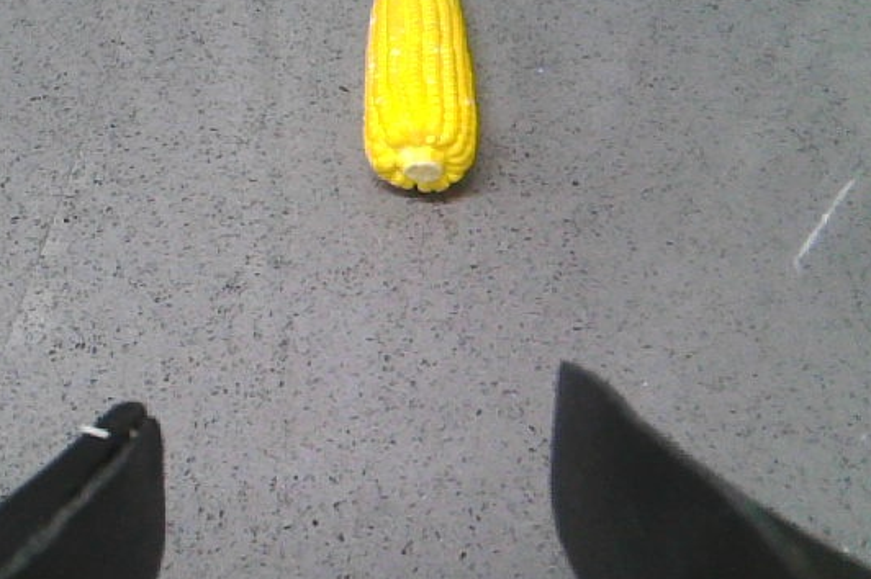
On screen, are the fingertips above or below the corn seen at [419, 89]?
below
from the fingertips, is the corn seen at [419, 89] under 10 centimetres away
no
